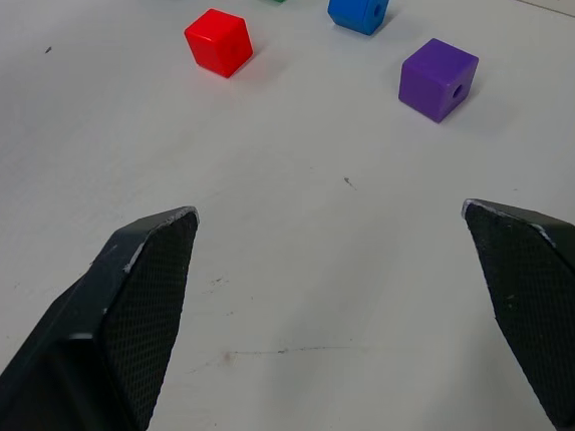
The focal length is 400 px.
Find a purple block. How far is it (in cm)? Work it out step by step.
Position in the image: (438, 79)
Endpoints: (420, 112), (450, 45)
Size in pixels = sqrt((450 - 420)**2 + (112 - 45)**2) = 73 px
Actual size ~ 3.9 cm
Distance from the camera = focal length * actual size / size in pixels = 400 * 3.9 / 73 = 21.4 cm
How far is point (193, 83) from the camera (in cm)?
26.1
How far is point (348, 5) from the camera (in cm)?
25.9
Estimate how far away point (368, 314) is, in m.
0.161
